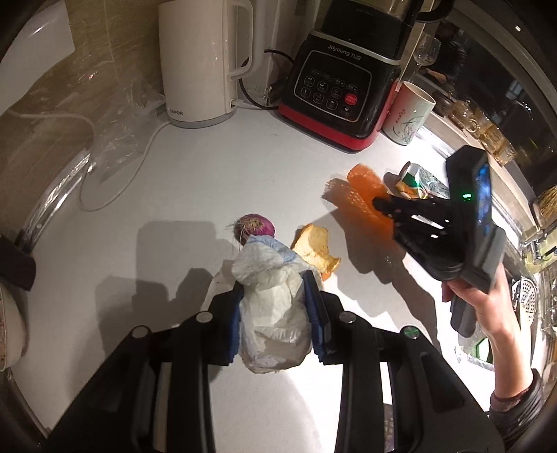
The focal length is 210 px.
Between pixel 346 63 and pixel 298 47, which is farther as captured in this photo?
pixel 298 47

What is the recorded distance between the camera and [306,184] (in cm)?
30.8

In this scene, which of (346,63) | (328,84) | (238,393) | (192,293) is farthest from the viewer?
(328,84)

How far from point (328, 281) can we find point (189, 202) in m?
0.204

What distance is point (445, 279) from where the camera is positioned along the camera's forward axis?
0.447 feet

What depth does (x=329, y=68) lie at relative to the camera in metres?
0.263

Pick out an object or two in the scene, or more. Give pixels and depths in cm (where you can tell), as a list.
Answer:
- flowered mug [410, 115]: 33.5 cm
- sink strainer [525, 296]
- purple onion [254, 224]: 24.1 cm
- white counter [195, 188]: 28.1 cm
- yellow-orange peel [315, 247]: 24.6 cm
- white kettle [202, 62]: 24.3 cm

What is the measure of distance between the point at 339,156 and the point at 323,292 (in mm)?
313

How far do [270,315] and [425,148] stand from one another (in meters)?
0.575

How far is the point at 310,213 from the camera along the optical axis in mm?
285

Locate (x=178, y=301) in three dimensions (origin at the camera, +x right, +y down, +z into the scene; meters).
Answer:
(-0.106, 0.082, 0.209)

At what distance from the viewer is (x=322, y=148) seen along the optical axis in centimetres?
35.4

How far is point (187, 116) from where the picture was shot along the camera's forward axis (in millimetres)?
320

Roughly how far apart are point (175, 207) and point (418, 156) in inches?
20.08

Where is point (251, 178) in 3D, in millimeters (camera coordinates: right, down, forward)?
(-34, -69, 301)

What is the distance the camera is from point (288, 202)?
0.946 ft

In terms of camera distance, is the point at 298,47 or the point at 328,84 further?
the point at 298,47

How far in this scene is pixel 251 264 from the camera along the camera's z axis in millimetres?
103
